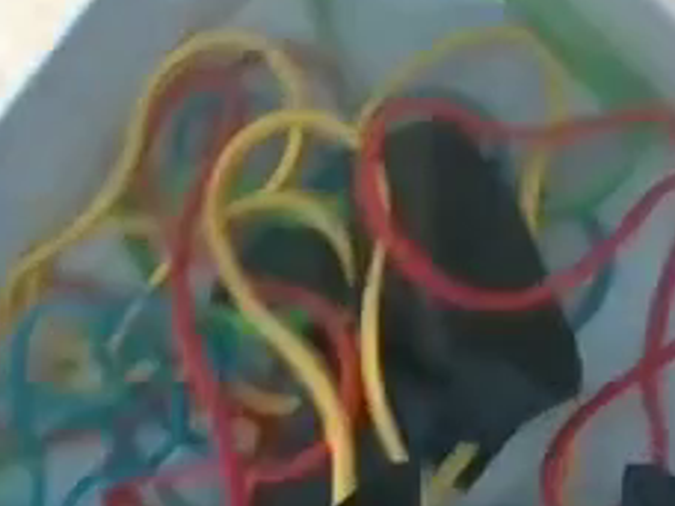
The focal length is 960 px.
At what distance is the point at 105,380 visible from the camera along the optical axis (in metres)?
0.195

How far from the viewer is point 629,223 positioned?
7.13 inches

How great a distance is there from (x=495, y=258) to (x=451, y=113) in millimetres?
37

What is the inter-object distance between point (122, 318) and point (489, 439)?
79 millimetres

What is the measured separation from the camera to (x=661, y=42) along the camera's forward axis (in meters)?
0.175

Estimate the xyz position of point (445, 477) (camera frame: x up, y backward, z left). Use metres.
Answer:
(-0.037, -0.155, -0.018)

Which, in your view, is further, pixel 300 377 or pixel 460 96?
pixel 460 96

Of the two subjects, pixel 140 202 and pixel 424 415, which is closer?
pixel 424 415

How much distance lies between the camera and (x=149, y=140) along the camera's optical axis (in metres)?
0.179

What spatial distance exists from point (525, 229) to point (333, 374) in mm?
42

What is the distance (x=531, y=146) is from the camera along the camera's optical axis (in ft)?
0.592

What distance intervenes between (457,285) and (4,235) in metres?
0.083

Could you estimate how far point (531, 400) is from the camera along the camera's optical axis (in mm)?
156

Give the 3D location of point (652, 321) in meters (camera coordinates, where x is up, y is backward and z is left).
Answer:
(-0.013, -0.184, -0.062)

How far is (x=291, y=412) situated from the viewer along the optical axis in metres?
0.161

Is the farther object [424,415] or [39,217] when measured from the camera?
[39,217]

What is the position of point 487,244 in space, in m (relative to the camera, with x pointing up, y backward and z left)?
(0.001, -0.156, -0.025)

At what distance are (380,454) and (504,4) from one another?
8.5 centimetres

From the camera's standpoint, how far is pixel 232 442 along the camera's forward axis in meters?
0.160

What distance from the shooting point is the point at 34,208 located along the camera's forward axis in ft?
0.590

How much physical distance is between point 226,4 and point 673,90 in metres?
0.084
